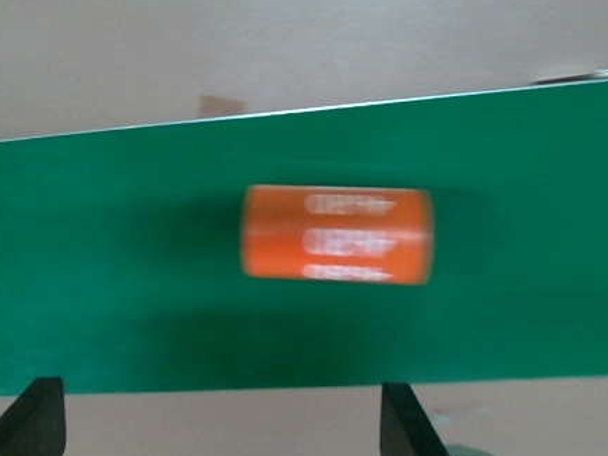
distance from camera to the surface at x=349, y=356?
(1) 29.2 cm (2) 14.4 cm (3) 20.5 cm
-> 1
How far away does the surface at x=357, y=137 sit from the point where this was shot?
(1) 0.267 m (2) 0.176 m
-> 1
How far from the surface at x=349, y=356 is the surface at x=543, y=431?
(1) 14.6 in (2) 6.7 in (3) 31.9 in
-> 2
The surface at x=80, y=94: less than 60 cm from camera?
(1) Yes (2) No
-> 1
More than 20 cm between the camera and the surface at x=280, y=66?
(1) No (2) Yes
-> 2
